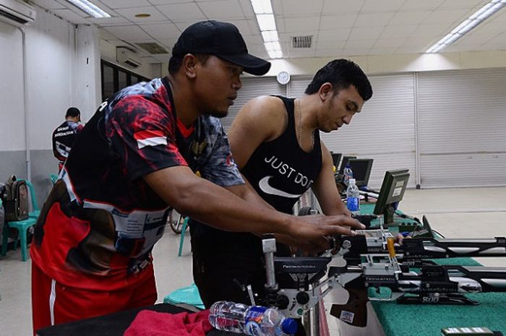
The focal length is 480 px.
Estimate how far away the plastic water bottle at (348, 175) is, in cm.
484.8
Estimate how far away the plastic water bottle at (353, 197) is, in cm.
345.4
